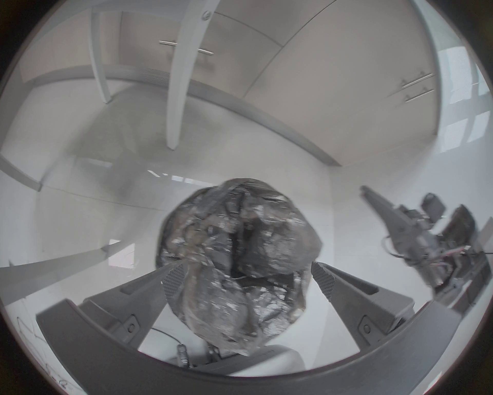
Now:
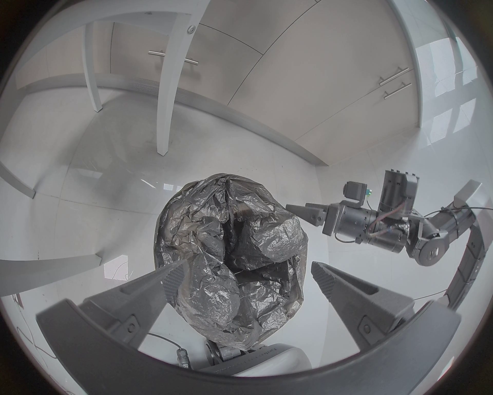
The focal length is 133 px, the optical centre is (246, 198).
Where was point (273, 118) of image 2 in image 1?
[289, 114]
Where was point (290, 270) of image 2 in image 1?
[296, 279]
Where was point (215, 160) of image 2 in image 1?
[226, 156]
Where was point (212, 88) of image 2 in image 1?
[226, 80]
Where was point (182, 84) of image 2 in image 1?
[195, 76]
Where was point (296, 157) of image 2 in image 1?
[310, 156]
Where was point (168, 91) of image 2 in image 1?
[180, 83]
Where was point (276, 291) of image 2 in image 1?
[281, 297]
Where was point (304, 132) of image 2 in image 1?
[320, 131]
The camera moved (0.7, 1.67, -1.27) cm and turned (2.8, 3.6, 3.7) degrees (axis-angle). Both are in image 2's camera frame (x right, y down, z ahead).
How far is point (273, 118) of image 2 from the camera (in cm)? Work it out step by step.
In image 1: (289, 114)
Lens distortion: too large to triangulate
Estimated depth ≈ 50.3 cm
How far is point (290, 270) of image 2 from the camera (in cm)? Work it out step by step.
In image 1: (296, 279)
Lens distortion: too large to triangulate
Estimated depth ≈ 22.2 cm
